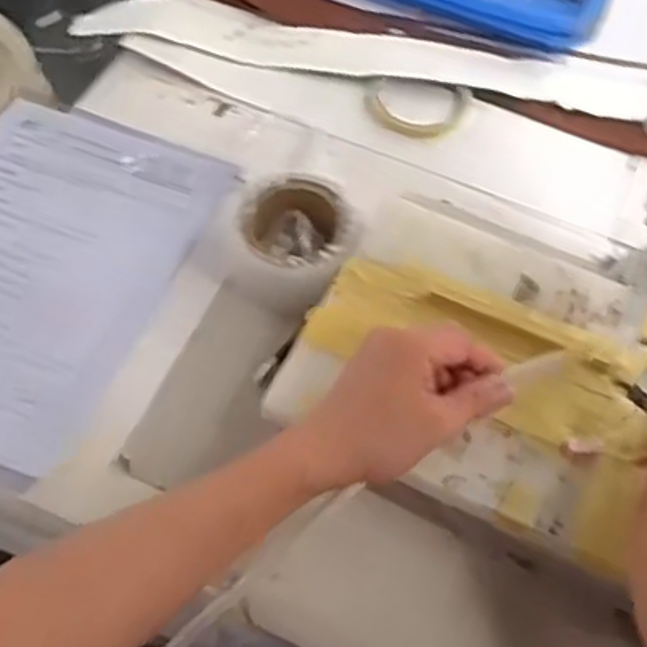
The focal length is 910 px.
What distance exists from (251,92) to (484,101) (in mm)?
204

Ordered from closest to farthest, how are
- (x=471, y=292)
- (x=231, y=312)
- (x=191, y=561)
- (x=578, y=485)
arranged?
1. (x=191, y=561)
2. (x=578, y=485)
3. (x=471, y=292)
4. (x=231, y=312)

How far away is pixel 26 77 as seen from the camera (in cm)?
105.9

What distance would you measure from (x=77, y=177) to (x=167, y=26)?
18.0 cm

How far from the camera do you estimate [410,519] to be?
58.9 centimetres

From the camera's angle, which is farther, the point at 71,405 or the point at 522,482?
the point at 71,405

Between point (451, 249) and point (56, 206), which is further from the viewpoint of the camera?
point (56, 206)

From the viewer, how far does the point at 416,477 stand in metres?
0.550

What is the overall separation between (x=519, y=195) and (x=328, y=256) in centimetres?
19.5

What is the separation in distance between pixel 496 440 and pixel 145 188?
34.3 centimetres

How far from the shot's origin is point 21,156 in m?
0.725

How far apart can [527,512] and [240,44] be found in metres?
0.498

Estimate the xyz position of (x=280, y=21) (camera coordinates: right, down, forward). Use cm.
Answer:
(-4.1, -28.3, 84.0)

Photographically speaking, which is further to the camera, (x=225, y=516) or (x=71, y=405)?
(x=71, y=405)

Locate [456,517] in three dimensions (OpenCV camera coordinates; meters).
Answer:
(0.085, 0.123, 0.581)

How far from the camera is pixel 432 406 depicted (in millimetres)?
510

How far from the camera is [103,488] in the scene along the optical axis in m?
0.596

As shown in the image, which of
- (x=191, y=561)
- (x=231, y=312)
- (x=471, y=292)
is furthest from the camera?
(x=231, y=312)

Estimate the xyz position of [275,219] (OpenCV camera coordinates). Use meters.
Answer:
(-0.036, -0.079, 0.682)

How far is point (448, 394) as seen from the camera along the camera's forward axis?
52.2cm

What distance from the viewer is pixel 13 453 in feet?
2.071

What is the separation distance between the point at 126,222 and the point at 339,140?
0.195 meters

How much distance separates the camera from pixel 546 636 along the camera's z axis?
559 millimetres
